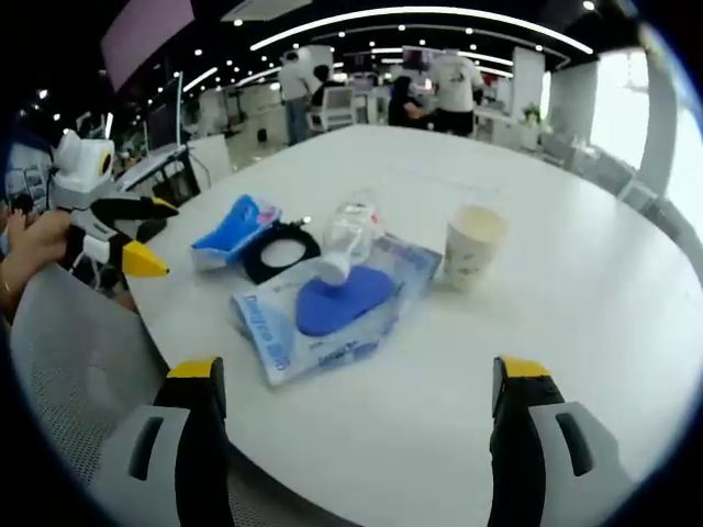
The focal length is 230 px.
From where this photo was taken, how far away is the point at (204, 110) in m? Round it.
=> 3.3m
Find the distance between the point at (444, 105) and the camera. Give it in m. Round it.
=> 2.0m
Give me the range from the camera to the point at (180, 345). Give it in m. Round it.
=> 0.2m
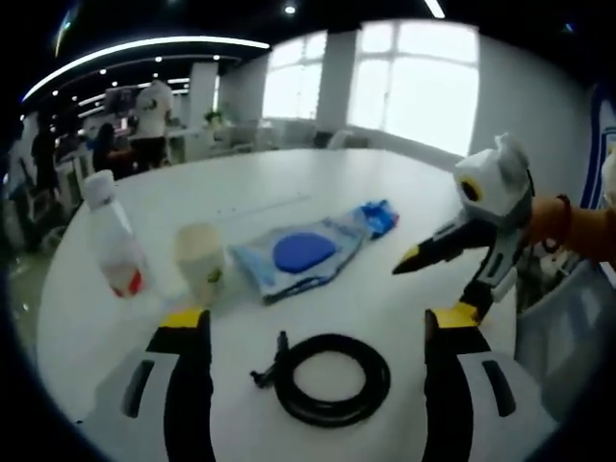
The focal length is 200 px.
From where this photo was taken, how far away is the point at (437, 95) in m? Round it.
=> 1.7m
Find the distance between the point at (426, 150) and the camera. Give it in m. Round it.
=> 2.0m
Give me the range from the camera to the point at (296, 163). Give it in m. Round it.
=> 0.9m
